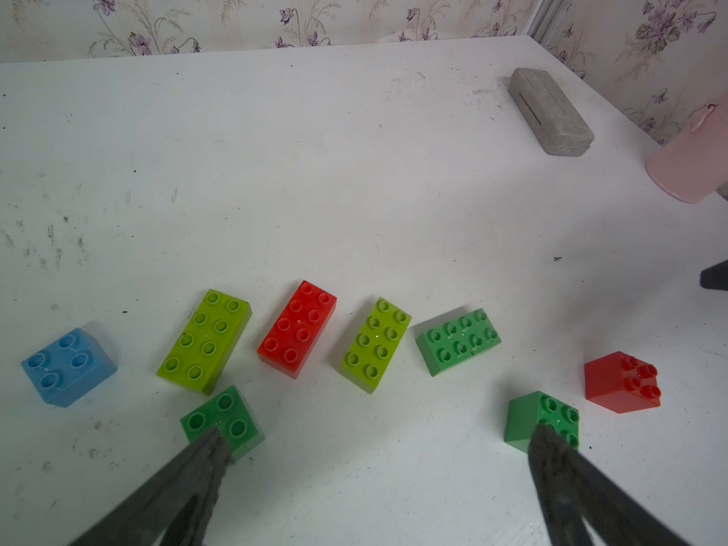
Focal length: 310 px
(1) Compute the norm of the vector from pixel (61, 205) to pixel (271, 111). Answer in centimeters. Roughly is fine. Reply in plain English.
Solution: In the real scene, pixel (61, 205) and pixel (271, 111) are separated by 22 centimeters, point to point.
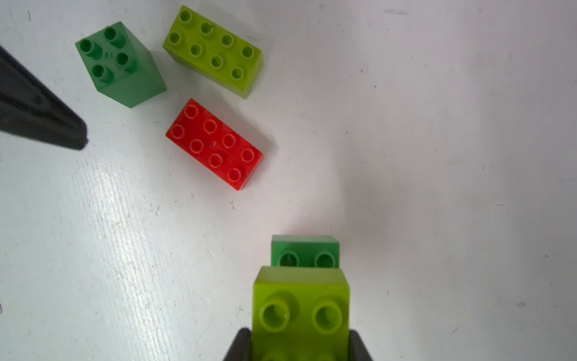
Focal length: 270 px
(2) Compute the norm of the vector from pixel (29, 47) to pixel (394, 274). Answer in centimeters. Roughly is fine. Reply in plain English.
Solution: In the real scene, pixel (29, 47) and pixel (394, 274) are separated by 33 centimeters, point to point.
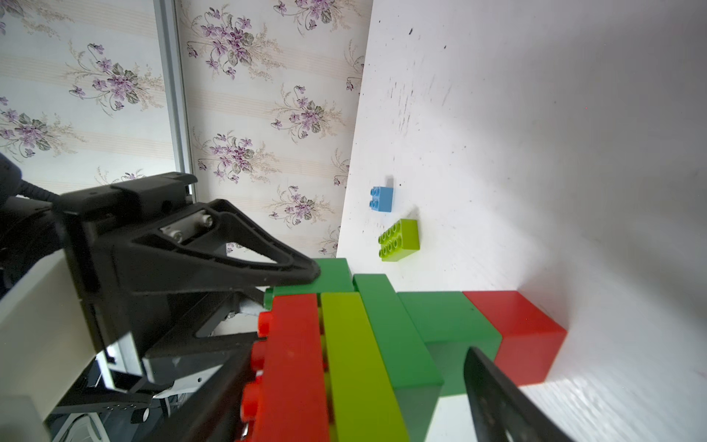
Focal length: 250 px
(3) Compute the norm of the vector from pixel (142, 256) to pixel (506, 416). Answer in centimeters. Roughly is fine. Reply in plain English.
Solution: In the real scene, pixel (142, 256) and pixel (506, 416) are separated by 14 centimeters, point to point.
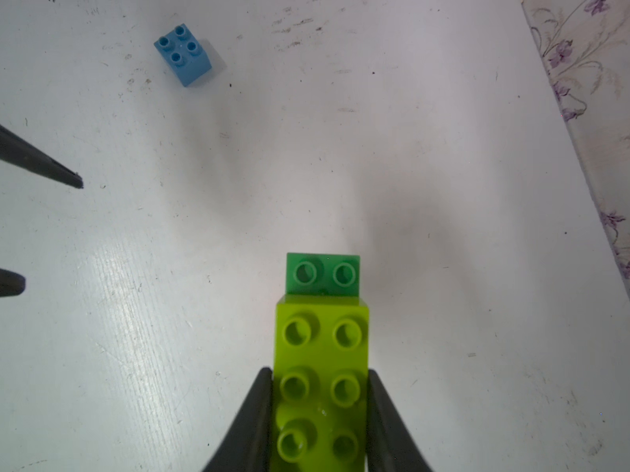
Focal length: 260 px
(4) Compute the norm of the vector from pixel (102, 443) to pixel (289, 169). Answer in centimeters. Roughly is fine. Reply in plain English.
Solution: In the real scene, pixel (102, 443) and pixel (289, 169) are separated by 26 centimeters, point to point.
